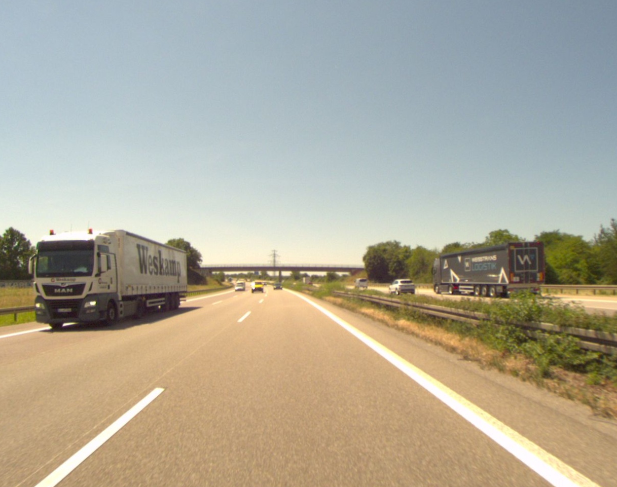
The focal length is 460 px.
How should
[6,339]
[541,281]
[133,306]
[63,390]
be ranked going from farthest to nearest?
[541,281], [133,306], [6,339], [63,390]

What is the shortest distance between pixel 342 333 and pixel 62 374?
315 inches

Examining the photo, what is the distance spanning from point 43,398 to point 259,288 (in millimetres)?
67003

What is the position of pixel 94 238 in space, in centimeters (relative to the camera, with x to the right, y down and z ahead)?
(-829, -17, 1752)

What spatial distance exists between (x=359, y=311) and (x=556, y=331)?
15162 millimetres

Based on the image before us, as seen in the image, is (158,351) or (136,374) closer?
(136,374)

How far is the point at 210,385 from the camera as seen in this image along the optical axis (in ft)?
24.0

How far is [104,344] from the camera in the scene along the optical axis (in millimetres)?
12900

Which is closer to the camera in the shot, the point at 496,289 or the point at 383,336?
the point at 383,336

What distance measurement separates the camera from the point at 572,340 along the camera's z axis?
6987mm

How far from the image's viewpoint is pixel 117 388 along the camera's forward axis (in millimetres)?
7275

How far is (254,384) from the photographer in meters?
7.28

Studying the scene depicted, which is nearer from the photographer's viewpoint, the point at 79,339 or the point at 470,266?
the point at 79,339

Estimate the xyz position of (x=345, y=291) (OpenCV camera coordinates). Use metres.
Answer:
(2.61, 3.59, 33.79)

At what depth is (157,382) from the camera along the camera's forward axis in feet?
24.9

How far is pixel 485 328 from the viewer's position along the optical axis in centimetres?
1014

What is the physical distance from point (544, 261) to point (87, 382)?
98.5ft

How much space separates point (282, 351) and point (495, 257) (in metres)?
28.3

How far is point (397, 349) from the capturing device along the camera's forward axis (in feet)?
34.4

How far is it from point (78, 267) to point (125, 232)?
2.47 m

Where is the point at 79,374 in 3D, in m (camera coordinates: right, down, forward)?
(-4.44, 2.53, 8.54)

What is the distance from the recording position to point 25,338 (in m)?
15.2

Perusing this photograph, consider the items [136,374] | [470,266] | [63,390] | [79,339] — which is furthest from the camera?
[470,266]
